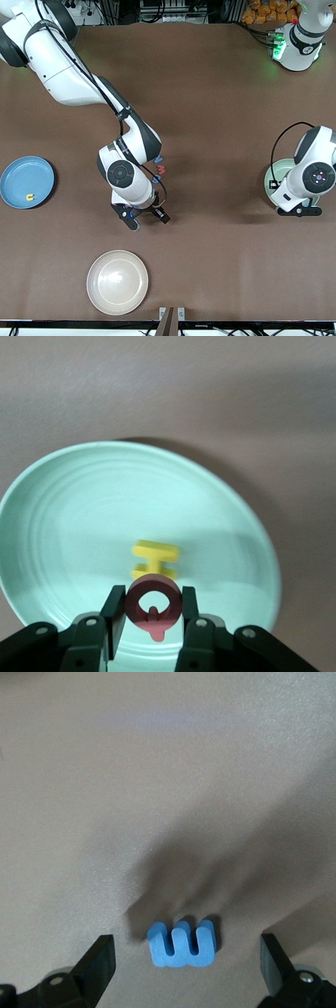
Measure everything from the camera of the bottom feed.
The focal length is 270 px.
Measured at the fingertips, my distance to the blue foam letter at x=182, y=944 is 1.9 cm.
